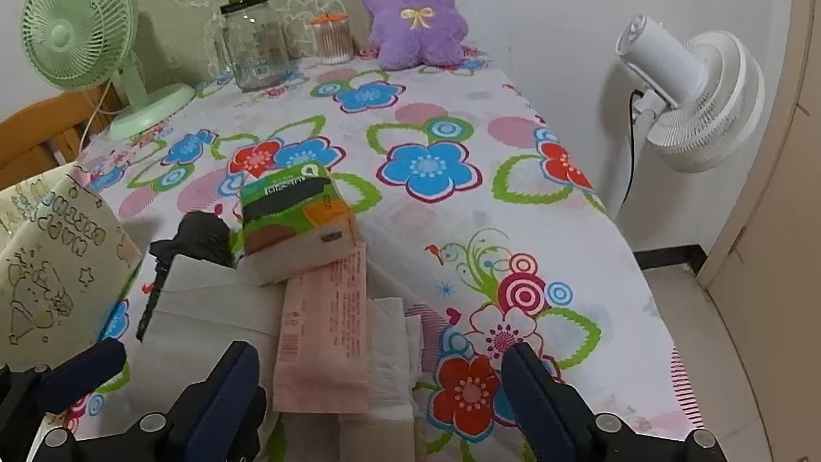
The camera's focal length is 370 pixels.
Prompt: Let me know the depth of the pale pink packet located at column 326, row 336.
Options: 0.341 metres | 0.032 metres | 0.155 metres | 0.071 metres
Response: 0.155 metres

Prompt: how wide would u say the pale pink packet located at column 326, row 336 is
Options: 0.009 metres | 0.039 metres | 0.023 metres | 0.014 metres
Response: 0.039 metres

